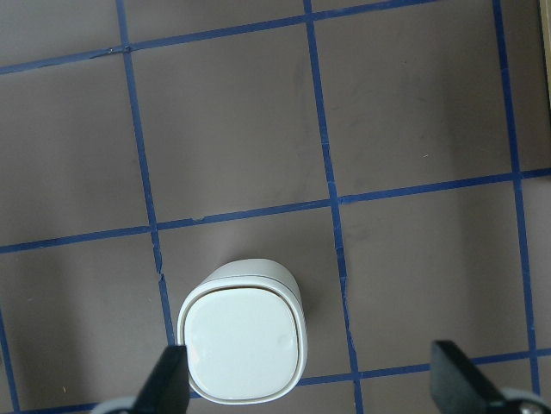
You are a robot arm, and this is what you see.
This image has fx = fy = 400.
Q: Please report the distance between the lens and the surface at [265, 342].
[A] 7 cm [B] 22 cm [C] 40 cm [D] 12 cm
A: C
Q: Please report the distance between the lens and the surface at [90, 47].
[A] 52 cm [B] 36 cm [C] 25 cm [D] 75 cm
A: A
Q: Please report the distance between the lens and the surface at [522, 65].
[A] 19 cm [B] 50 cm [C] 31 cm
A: B
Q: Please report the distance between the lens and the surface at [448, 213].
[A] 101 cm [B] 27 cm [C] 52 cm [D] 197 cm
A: C
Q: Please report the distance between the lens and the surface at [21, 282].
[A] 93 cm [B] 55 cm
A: B
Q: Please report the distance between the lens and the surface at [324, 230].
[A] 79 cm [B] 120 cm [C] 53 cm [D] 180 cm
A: C
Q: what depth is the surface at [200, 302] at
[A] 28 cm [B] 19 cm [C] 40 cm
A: C
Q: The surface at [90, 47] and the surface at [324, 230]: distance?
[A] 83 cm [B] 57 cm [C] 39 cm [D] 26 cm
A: C
